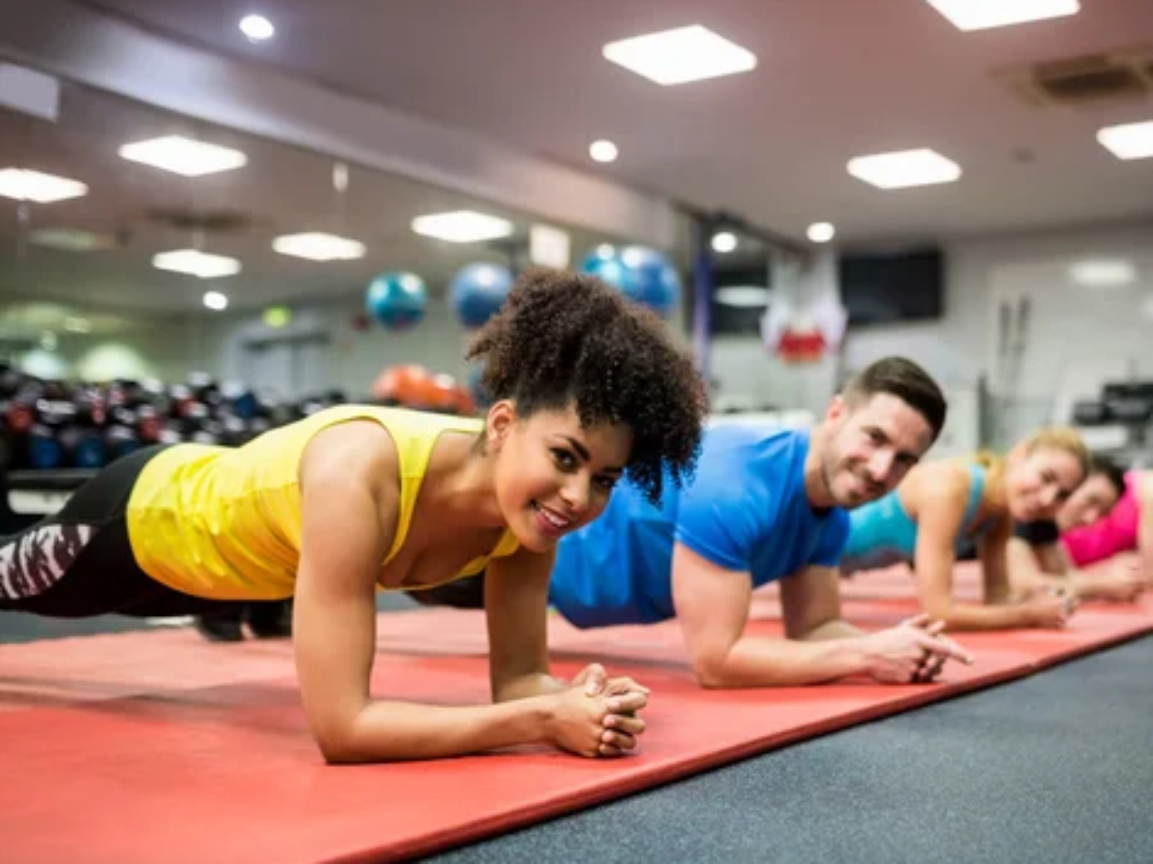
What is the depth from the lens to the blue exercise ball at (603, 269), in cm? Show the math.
Opposite edges: (612, 245), (612, 287)
Actual size across the line of sight ≈ 25.2 cm
Size in the image = 287 - 245 = 42 px
Focal length ≈ 1250 px
Depth = focal length * actual size / size in the image = 1250 * 25.2 / 42 = 750.0 cm
